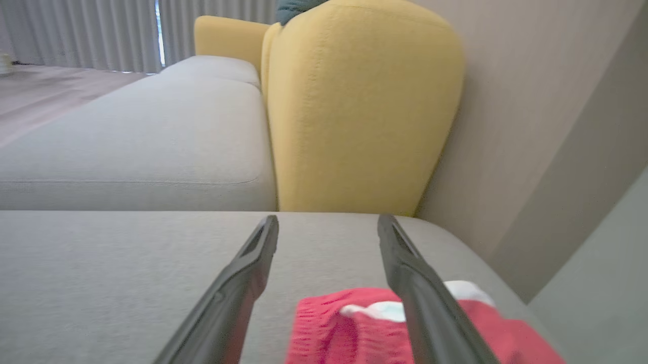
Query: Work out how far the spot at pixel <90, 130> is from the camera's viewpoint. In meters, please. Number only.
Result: 0.526
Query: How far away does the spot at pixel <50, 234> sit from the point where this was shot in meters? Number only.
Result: 0.266
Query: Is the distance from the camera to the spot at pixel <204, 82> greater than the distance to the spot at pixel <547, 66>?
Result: Yes
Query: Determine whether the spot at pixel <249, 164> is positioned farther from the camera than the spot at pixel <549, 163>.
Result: Yes
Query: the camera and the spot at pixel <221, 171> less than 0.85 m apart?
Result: Yes
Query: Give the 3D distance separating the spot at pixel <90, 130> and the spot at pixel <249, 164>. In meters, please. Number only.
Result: 0.353
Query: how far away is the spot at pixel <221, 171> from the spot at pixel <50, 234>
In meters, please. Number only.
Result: 0.278
